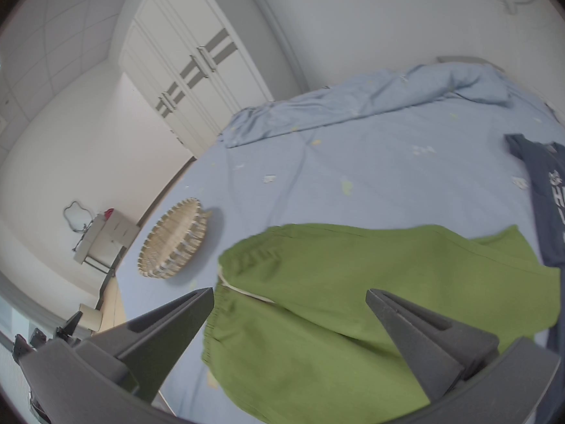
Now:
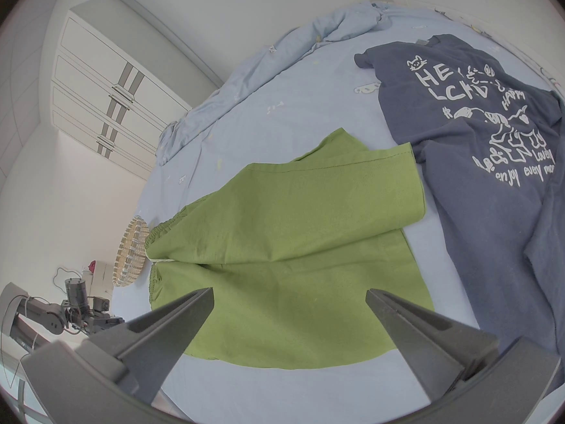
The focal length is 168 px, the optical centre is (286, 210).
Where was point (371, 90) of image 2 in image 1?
[523, 187]
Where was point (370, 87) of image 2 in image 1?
[522, 183]
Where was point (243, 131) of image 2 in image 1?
[380, 160]
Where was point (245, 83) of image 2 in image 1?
[370, 101]
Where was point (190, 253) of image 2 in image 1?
[349, 324]
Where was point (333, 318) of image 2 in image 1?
out of view
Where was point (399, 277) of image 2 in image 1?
out of view
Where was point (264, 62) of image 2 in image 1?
[394, 88]
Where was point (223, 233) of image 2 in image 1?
hidden
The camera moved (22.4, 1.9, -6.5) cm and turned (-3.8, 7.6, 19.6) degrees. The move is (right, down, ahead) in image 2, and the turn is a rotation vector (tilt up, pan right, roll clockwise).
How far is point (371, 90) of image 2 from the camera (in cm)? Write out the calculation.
Match in image 1: (523, 187)
Lens distortion: too large to triangulate
Estimated depth ≈ 23.8 cm
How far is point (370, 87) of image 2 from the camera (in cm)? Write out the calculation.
Match in image 1: (522, 183)
Lens distortion: too large to triangulate
Estimated depth ≈ 24.1 cm
